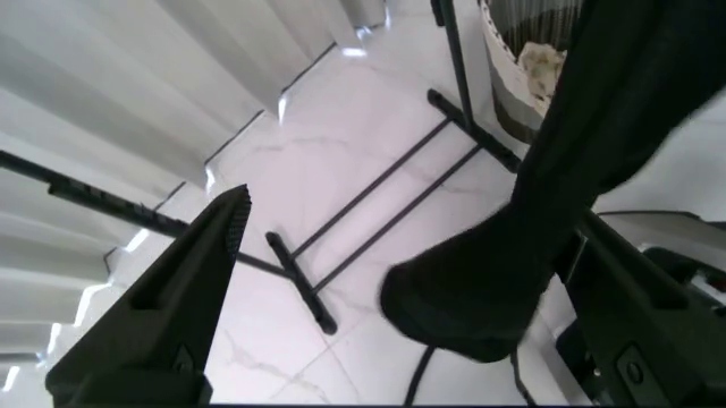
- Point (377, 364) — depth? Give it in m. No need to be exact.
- Point (377, 364) sits 1.00 meters from the camera.
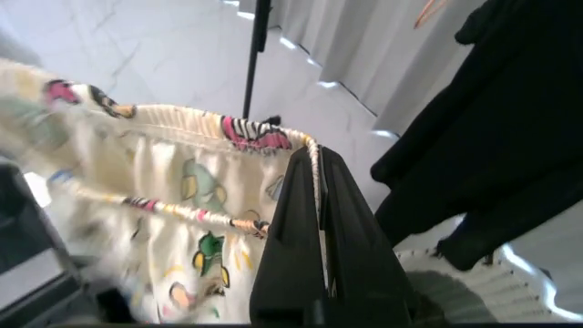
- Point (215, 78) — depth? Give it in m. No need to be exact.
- Point (215, 78) sits 1.47 meters from the camera.
